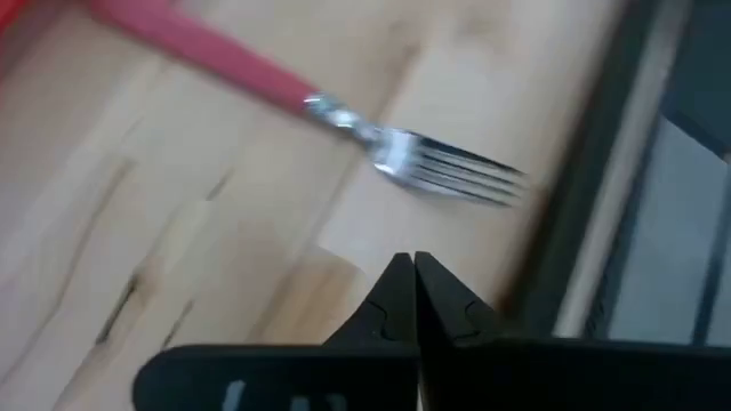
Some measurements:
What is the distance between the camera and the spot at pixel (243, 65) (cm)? I'd estimate 15.0 centimeters.
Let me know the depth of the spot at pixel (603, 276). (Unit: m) Maybe 0.164 meters.
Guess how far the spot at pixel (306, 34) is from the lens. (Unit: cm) Somewhere near 16.0 centimeters.
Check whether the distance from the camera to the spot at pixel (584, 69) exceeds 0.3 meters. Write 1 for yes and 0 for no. 0
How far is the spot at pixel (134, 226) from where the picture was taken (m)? Maybe 0.132 meters.
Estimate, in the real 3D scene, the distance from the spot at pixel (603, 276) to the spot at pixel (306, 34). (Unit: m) The distance is about 0.169 meters.
